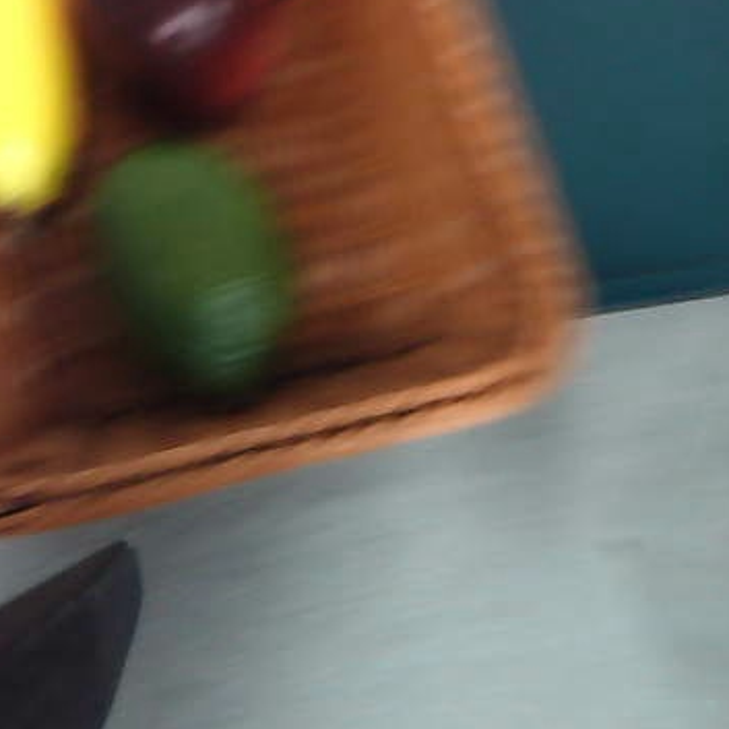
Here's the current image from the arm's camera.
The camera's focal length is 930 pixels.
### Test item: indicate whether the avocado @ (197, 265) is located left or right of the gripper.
For alignment with the avocado @ (197, 265), the direction of travel is left.

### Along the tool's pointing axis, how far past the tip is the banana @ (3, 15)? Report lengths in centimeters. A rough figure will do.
Along the gripper's pointing direction, the banana @ (3, 15) lies ahead of the fingertips by 20 cm.

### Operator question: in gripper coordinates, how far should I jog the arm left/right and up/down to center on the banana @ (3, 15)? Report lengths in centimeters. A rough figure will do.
The in-plane displacement from the gripper axis to the banana @ (3, 15) amounts to 15 cm left and 6 cm up.

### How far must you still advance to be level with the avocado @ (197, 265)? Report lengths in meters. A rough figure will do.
Along the tool axis, the avocado @ (197, 265) sits beyond the tool tip by 0.16 m.

